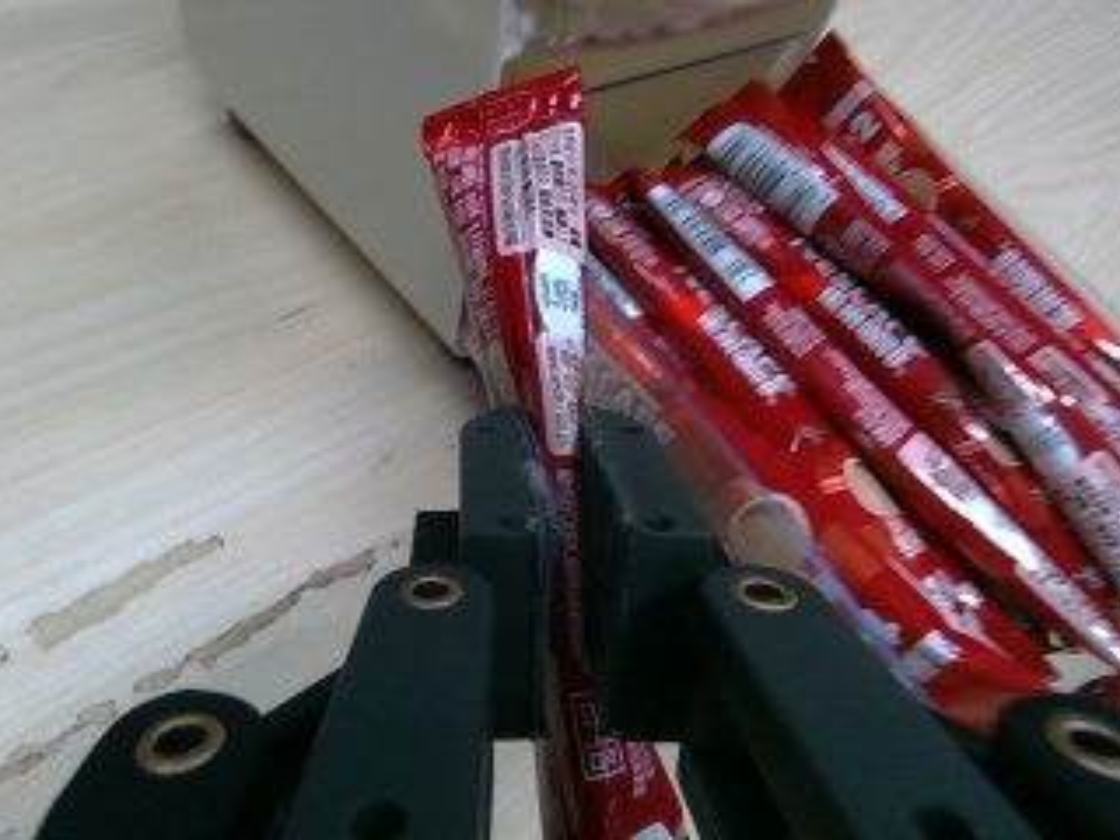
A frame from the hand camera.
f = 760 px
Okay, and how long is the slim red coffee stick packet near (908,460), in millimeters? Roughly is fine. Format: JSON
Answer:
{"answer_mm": 133}
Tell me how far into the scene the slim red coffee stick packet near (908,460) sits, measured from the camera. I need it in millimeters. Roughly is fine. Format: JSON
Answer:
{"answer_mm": 154}
